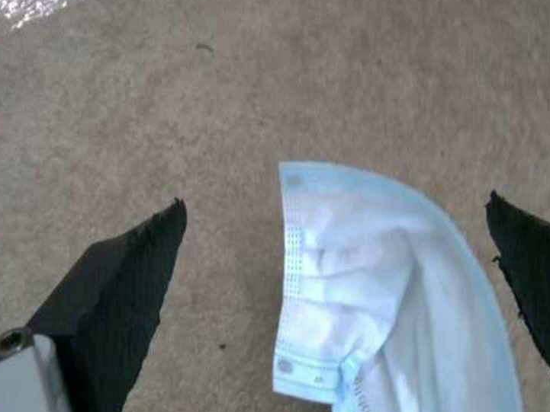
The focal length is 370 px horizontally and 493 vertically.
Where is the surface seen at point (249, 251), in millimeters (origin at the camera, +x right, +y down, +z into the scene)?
(-14, 20, 224)

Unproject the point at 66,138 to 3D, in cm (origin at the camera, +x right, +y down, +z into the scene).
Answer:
(-14.2, -3.5, 26.9)

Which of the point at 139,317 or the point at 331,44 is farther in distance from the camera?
the point at 331,44

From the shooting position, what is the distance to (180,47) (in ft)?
0.977

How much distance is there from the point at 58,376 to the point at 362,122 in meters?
0.223

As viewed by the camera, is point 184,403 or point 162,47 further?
point 162,47

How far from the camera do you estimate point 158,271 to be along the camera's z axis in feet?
0.344

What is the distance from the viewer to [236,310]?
21.0 centimetres

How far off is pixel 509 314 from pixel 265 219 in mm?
148

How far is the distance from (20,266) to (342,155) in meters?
0.202

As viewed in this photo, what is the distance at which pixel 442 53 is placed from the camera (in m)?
0.278

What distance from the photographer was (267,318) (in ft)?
0.680

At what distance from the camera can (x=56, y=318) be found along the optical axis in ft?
0.249

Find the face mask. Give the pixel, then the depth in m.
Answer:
(391, 323), 0.195 m

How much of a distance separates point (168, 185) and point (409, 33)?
0.202 meters

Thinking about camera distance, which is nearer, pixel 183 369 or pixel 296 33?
pixel 183 369

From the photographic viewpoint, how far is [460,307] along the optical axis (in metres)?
0.175

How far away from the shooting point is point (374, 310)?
195 millimetres
